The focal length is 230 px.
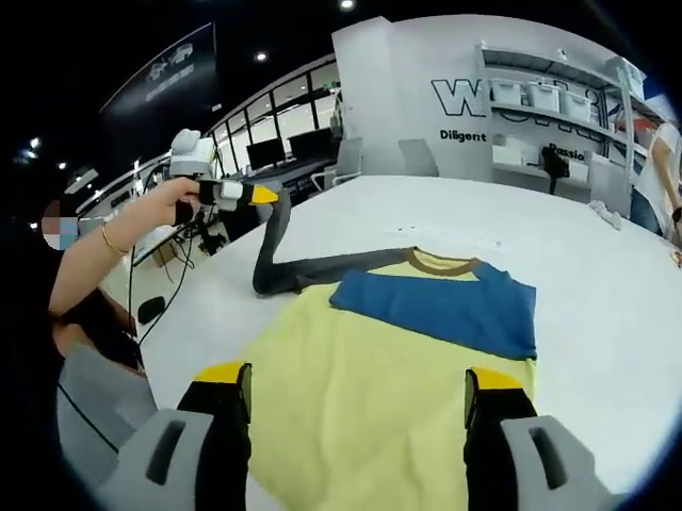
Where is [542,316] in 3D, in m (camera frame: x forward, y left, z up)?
(0.231, -0.270, -0.071)

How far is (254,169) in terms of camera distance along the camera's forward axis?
2.467 metres

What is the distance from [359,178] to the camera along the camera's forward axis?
1.102 meters

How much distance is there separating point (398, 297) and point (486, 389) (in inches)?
9.70

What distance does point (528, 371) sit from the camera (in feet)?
0.577

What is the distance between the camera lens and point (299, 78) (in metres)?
2.774

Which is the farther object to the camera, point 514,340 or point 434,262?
point 434,262

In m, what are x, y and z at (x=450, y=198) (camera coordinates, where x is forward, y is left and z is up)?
(0.666, -0.316, 0.226)

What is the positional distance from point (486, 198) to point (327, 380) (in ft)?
2.383

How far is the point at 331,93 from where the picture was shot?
2.803 metres

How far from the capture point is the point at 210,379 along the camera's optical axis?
7.8 cm

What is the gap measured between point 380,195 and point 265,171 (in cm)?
228.2

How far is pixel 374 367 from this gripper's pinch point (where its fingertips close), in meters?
0.121

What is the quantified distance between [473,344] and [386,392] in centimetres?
11.8

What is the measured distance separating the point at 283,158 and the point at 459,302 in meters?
3.134

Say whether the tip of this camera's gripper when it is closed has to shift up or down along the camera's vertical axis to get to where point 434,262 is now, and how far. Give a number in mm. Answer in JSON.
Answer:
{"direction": "up", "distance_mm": 64}

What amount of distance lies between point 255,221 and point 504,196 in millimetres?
2503

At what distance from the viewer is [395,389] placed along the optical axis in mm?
207

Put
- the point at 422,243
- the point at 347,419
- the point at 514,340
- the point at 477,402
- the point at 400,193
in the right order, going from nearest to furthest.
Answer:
the point at 477,402 < the point at 347,419 < the point at 514,340 < the point at 422,243 < the point at 400,193

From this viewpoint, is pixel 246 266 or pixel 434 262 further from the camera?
pixel 246 266

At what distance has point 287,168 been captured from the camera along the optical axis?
229.0 cm

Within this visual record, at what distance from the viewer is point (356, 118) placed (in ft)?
7.343

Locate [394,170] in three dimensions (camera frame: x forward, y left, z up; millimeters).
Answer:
(2481, -488, 1154)

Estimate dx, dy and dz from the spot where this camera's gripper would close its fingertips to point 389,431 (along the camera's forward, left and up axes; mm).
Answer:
(40, -22, -99)

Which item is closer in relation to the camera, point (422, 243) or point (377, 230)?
point (422, 243)

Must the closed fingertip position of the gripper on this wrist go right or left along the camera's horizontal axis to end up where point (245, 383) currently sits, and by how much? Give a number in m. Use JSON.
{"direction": "left", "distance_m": 0.062}

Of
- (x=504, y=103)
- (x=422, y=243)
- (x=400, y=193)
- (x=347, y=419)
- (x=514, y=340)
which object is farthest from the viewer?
(x=504, y=103)
